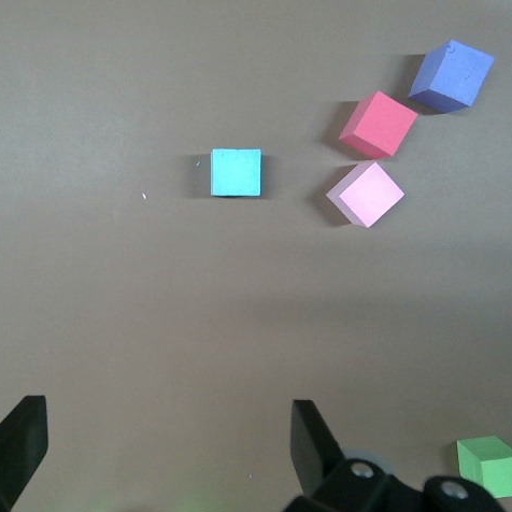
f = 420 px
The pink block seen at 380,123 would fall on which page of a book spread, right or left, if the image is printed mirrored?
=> Left.
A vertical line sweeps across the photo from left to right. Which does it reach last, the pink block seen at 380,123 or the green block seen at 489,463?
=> The green block.
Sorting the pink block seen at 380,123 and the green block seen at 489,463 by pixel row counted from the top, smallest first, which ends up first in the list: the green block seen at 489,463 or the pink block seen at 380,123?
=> The pink block.
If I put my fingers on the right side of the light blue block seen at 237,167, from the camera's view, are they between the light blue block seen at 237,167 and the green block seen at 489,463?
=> Yes.
